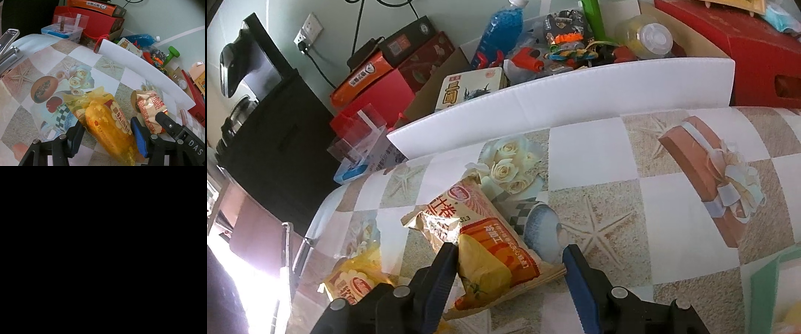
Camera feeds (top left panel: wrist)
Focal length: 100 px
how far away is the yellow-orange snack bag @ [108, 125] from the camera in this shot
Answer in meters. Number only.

0.086

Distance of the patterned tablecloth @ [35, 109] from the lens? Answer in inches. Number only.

4.2

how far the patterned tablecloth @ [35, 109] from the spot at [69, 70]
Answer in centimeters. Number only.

9.2

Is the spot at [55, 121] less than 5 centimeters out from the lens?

No

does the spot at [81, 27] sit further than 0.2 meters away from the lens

Yes

